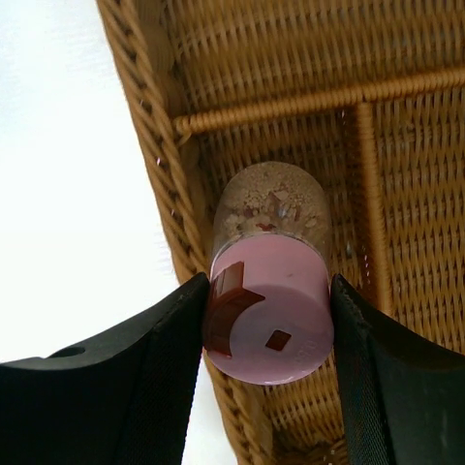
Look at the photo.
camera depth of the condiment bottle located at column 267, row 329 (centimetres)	12
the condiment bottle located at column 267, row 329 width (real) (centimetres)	4
